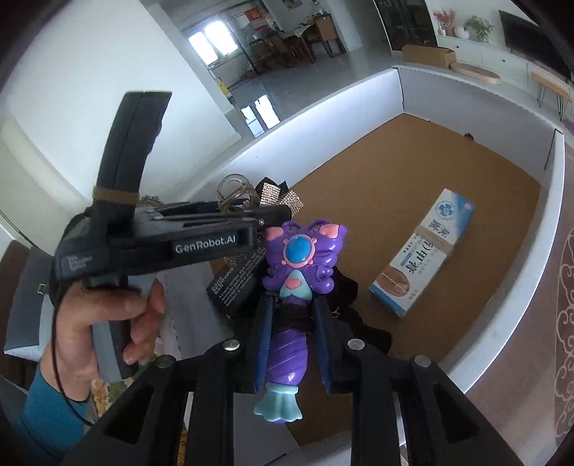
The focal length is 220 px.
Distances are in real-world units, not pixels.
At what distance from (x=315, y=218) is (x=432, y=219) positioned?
14.1 cm

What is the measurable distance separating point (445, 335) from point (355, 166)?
0.246 meters

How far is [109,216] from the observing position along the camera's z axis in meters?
0.075

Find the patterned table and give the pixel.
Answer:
(559, 323)

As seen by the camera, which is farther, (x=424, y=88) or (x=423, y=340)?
(x=424, y=88)

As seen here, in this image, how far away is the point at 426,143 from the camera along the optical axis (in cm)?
26.2

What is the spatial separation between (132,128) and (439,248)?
0.755 feet

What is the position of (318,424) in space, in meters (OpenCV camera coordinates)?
(0.026, 0.157, 0.147)

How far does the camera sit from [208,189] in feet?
0.854

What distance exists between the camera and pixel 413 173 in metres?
0.245

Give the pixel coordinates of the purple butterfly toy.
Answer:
(301,257)

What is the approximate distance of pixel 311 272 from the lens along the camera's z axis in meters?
0.123

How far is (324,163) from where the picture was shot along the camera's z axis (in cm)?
32.7

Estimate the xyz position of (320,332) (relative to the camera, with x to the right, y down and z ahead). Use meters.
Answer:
(0.013, 0.037, 0.089)

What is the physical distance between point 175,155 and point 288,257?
1.848m

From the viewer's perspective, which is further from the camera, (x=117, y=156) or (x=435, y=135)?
(x=435, y=135)

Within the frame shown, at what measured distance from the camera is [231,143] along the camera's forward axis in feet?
5.728

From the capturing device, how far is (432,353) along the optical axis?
143 mm

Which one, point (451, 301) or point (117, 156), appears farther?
point (451, 301)
